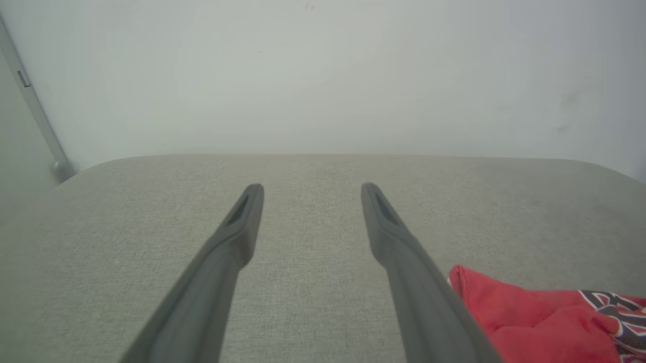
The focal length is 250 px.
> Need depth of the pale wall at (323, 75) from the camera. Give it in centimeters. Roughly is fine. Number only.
58
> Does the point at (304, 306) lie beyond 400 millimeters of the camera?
Nope.
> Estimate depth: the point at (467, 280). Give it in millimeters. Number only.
189
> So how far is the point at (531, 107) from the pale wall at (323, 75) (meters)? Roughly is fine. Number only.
0.57
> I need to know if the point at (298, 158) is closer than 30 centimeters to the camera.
Nope.
